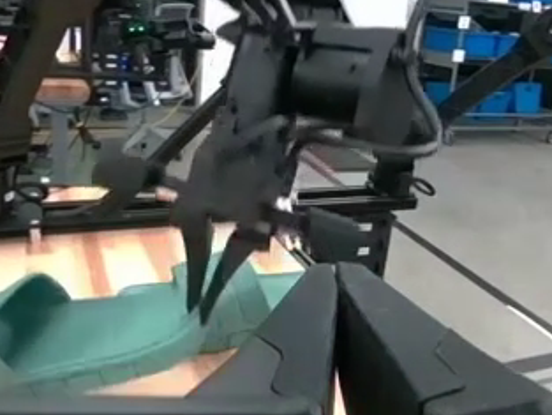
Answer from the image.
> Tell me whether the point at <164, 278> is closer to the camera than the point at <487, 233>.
yes
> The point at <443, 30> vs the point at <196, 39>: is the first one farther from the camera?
yes
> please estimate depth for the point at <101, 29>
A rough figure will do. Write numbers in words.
two hundred twenty-four centimetres
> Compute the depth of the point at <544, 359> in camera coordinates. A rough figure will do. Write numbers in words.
two hundred twenty-two centimetres
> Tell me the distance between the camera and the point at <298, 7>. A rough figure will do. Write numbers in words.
thirty-eight centimetres
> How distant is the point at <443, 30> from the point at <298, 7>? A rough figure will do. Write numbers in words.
five hundred nineteen centimetres
